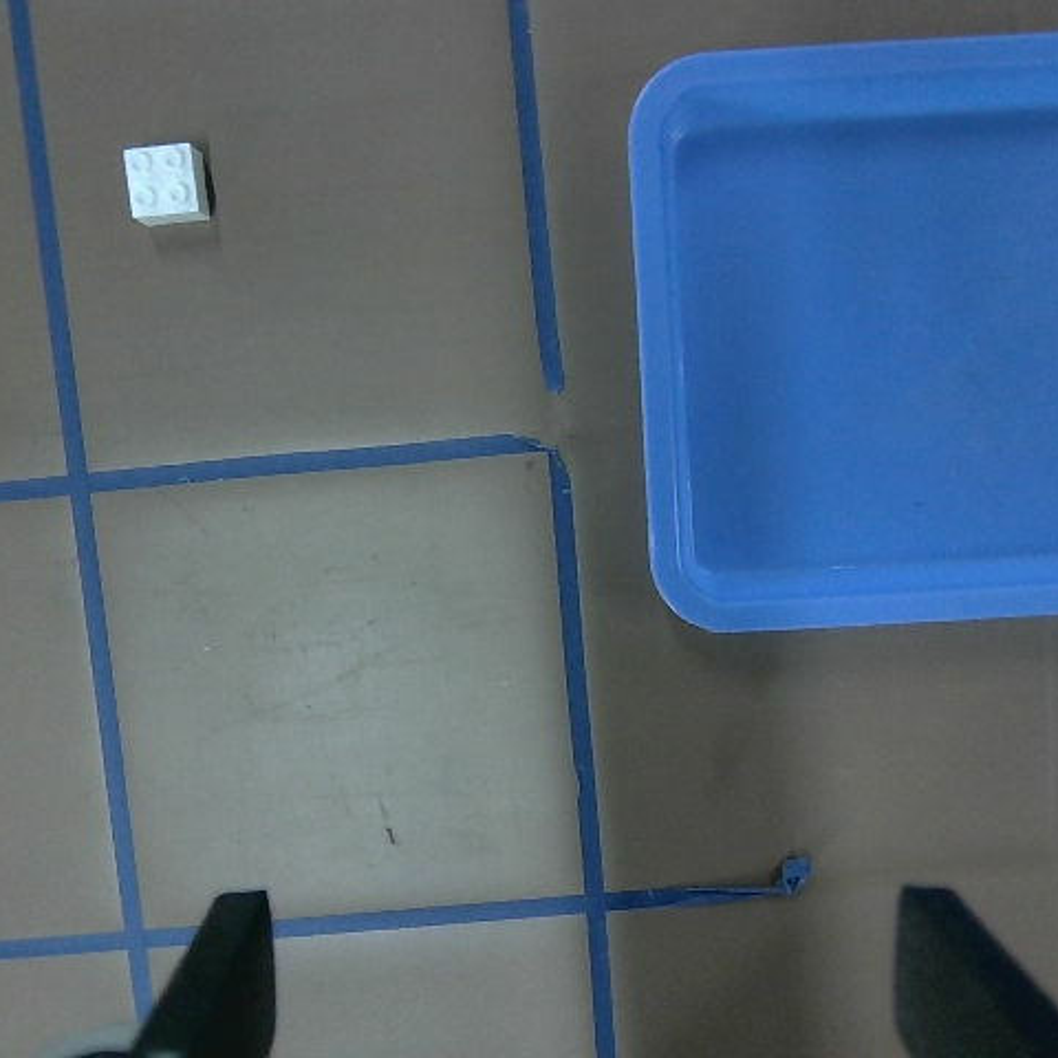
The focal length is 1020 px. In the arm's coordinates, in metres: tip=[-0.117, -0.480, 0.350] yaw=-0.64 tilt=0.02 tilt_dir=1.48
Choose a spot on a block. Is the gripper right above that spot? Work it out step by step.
Block: pixel (164, 170)
Where the gripper would land: (544, 586)
Gap right in the picture ≈ -0.177 m
Gap up in the picture ≈ 0.201 m
Picture right, in the arm's axes = (cos(yaw), sin(yaw)) = (cos(-0.64), sin(-0.64)) = (0.802, -0.597)
Picture up, in the arm's axes = (-sin(yaw), cos(yaw)) = (0.597, 0.802)
Move = gap right · picture right + gap up · picture up = -0.177 · (0.802, -0.597) + 0.201 · (0.597, 0.802) = (-0.022, 0.267) m
Target = tip + move = (-0.117, -0.480) + (-0.022, 0.267) = (-0.139, -0.213) m
Distance to move = √((-0.022)² + 0.267²) = 0.268 m
Lined up (within 0.02 m)? 0.268 ≥ 0.02, so no
